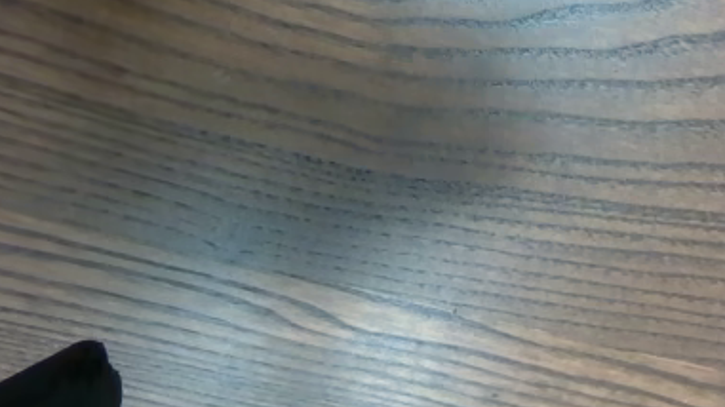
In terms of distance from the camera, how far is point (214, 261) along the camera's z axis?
0.622 feet

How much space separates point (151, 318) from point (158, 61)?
0.266 feet

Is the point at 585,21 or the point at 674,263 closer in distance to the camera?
the point at 585,21

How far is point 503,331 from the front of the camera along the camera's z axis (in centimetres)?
20.1

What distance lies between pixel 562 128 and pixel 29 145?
146mm

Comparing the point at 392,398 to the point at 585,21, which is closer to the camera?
the point at 585,21

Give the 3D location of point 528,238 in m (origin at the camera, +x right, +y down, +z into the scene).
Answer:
(0.051, 0.011, 0.186)

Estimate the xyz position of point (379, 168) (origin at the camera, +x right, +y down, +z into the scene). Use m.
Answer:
(0.005, -0.010, 0.176)

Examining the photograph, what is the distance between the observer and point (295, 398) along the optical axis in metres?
0.213

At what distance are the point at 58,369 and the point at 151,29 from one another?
0.100m

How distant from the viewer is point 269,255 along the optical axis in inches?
7.42

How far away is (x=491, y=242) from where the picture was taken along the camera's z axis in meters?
0.186

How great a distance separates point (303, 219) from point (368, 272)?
0.026 m

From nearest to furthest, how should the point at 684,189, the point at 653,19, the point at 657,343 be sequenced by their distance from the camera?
1. the point at 653,19
2. the point at 684,189
3. the point at 657,343

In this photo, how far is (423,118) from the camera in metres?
0.169

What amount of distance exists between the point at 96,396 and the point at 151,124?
0.093 m

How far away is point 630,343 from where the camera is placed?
203 mm

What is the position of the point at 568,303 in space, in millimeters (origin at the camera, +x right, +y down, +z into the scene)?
(66, 32, 196)

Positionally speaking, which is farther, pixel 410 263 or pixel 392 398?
pixel 392 398

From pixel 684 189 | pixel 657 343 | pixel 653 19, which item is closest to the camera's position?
pixel 653 19

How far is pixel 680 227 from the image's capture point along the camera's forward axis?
0.603ft

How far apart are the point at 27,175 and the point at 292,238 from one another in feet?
0.244

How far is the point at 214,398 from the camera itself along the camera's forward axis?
0.697 ft
